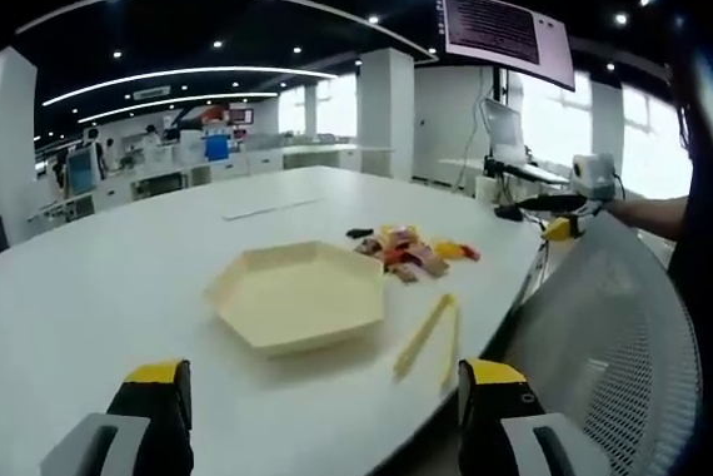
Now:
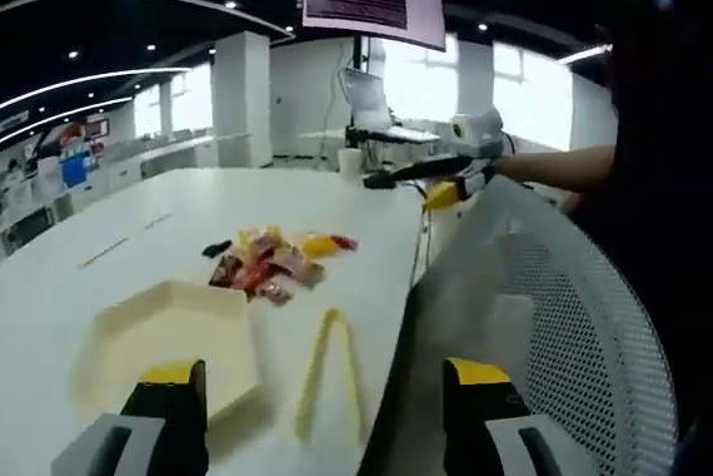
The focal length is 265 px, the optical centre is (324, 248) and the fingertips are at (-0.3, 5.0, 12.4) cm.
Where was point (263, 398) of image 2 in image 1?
[376, 341]
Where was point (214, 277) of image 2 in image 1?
[356, 250]
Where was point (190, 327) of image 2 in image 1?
[328, 279]
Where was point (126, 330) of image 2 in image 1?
[266, 270]
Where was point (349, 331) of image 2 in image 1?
[458, 315]
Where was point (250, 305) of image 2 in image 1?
[384, 276]
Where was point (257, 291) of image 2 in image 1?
[390, 268]
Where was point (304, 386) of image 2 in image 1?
[411, 342]
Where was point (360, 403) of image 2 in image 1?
[452, 366]
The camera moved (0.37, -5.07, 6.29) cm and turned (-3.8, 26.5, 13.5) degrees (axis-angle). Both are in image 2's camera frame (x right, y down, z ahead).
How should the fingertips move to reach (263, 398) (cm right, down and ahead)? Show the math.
Match in image 1: (376, 341)
Lens distortion: too large to triangulate
Depth ≈ 19.3 cm
Right of the camera ≈ -5.2 cm
Down from the camera ≈ 12.7 cm
Offset = (right, down, depth) - fingertips = (-5.2, 12.7, 19.3) - (-0.3, 5.0, 12.4) = (-4.9, 7.7, 6.9) cm
Between the fingers? no
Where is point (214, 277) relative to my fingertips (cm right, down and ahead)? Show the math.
Match in image 1: (356, 250)
Lens distortion: small
With the camera's turn undone = (356, 250) rotated by (3.8, -26.5, -13.5) degrees = (228, 239)
Parallax in y = 239 - 277 = -38 px
Pixels from centre = 239 - 248 = -9 px
Depth = (focal length · move down - pixels from centre · move ahead) / parallax = (265 · (-5.07) - (-9) · 6.29) / (-38) = (-1343.55 - (-56.61)) / (-38) = -1286.94 / (-38) = 33.9 cm
Right of the camera ≈ -15.1 cm
Down from the camera ≈ 4.0 cm
Offset = (right, down, depth) - fingertips = (-15.1, 4.0, 33.9) - (-0.3, 5.0, 12.4) = (-14.8, -1.0, 21.5) cm
Between the fingers? no
